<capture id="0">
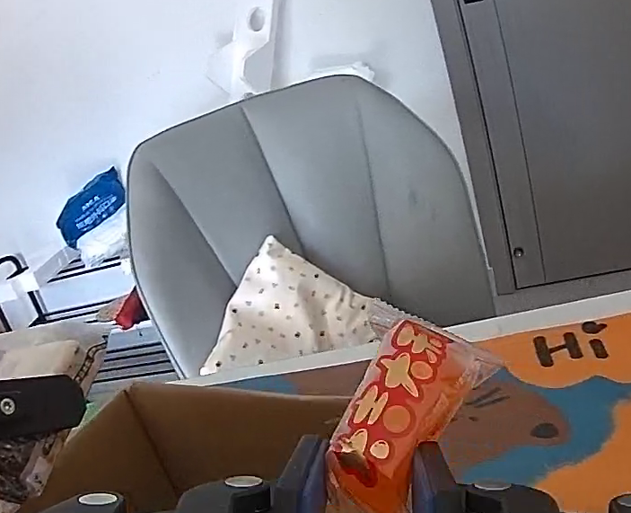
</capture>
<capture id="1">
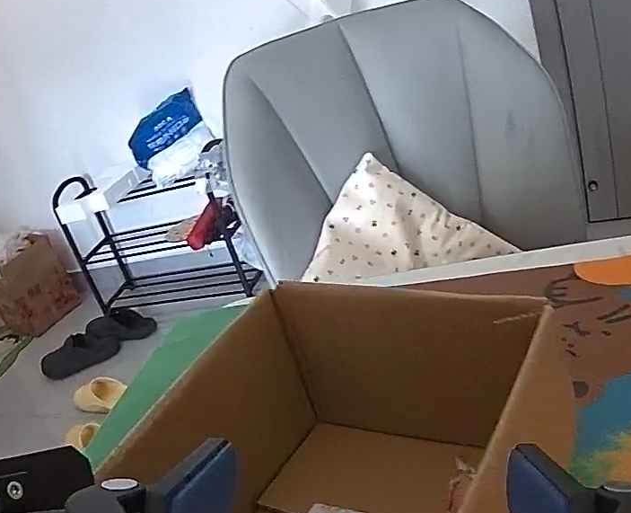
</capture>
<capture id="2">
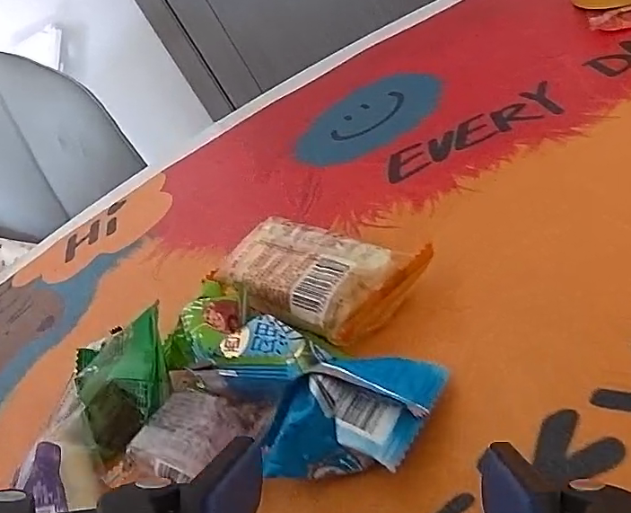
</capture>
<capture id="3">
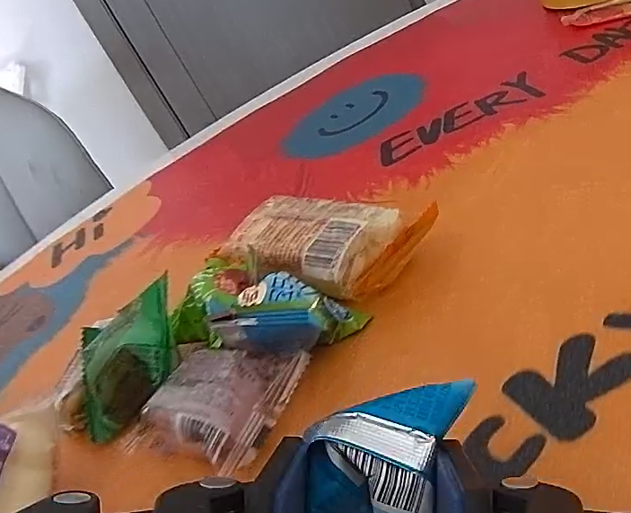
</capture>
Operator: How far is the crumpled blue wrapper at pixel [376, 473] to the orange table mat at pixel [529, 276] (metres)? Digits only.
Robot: 0.12
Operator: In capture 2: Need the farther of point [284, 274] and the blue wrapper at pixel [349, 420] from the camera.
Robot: point [284, 274]
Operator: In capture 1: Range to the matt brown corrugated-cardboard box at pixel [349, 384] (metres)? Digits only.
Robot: 0.36
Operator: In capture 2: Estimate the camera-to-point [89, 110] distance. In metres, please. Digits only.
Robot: 0.89
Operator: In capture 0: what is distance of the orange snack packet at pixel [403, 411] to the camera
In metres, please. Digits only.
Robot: 0.14
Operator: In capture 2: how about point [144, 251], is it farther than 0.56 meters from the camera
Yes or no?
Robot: no
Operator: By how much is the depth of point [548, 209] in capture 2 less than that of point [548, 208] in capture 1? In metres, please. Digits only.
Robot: 0.64
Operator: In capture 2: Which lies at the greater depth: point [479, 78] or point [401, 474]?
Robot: point [479, 78]
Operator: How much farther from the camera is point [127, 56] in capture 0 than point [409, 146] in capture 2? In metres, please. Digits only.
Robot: 1.59
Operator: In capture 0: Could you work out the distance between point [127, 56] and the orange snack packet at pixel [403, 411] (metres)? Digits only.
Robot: 1.99
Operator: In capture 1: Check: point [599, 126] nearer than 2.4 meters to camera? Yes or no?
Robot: yes
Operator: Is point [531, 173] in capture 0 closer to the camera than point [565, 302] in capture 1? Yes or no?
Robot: no
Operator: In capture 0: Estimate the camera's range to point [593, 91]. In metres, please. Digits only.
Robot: 1.71
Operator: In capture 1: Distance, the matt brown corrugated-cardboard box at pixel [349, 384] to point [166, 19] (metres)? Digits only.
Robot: 1.87
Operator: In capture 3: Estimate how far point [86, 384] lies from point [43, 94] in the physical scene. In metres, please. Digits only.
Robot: 1.72
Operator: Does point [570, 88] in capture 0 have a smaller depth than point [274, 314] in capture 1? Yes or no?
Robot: no
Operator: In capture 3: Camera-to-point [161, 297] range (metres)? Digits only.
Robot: 0.27
